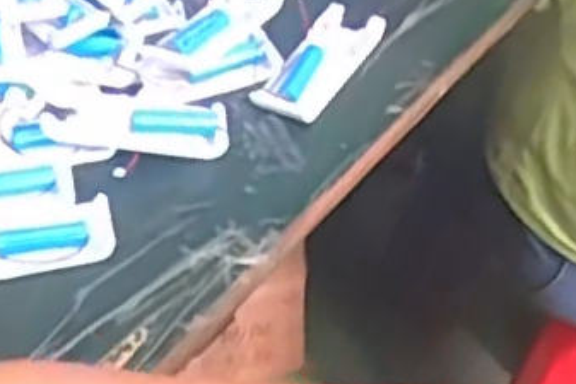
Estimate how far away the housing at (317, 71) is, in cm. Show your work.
Endpoints: (374, 16), (284, 117)
True size ≈ 8.3 cm
Size in pixels = √((374 − 284)² + (117 − 16)²) = 135 px
Focal length ≈ 1050 px
Depth = focal length × true size / size in pixels = 1050 × 8.3 / 135 = 64.6 cm
